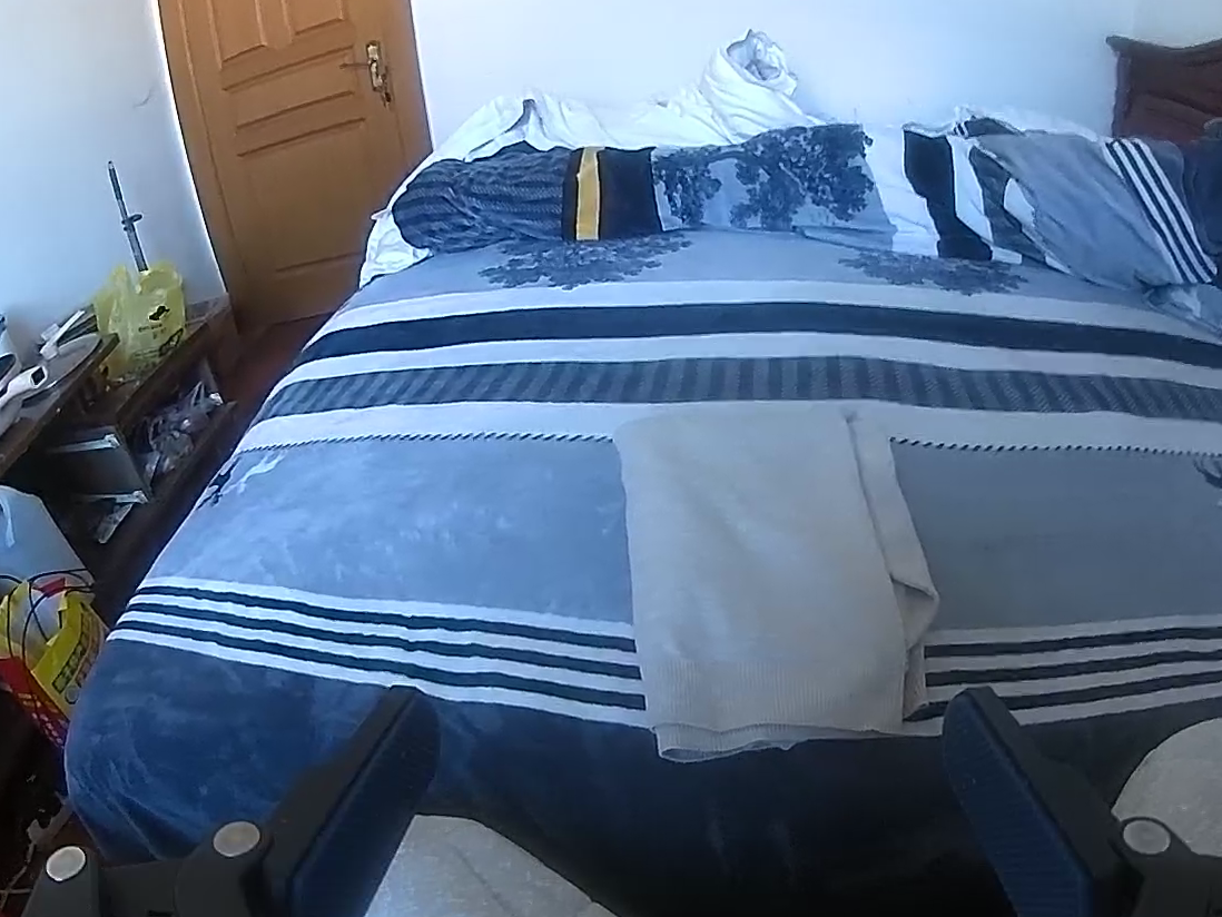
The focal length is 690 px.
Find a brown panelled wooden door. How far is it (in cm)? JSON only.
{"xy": [289, 35], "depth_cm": 157.5}
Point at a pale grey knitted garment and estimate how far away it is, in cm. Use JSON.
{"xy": [767, 577], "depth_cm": 50.7}
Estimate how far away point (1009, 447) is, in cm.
67.3
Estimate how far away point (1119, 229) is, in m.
0.90
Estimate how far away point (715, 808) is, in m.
0.42
